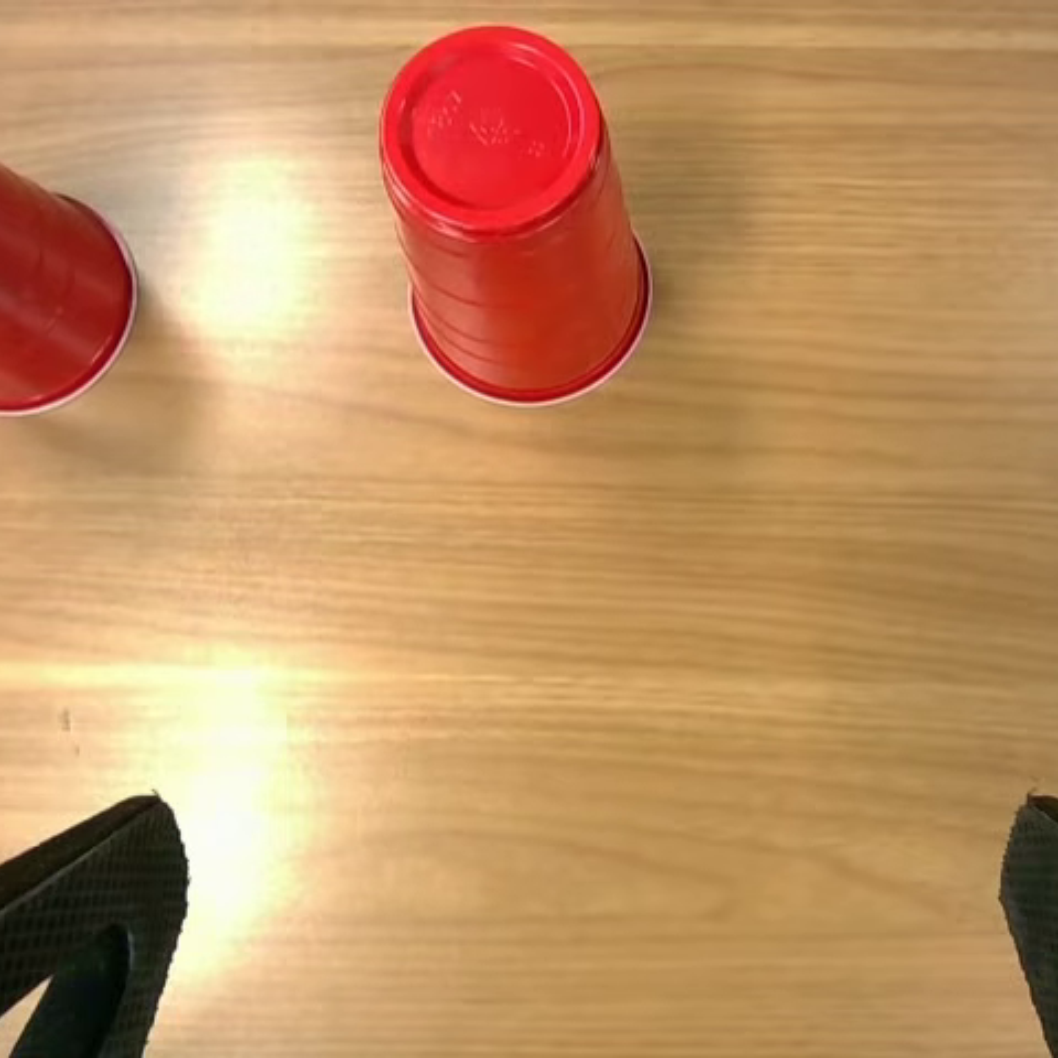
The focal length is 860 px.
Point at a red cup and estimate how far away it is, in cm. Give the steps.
Location: (527, 265)
Edges: (402, 248), (620, 183)
Span in the image = sqrt((620 - 402)^2 + (248 - 183)^2) = 227 px
True span ≈ 6.9 cm
Distance = focal length * true span / span in the image = 860 * 6.9 / 227 = 26.1 cm
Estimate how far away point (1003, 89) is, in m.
0.350
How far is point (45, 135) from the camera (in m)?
0.359
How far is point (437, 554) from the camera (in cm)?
33.4
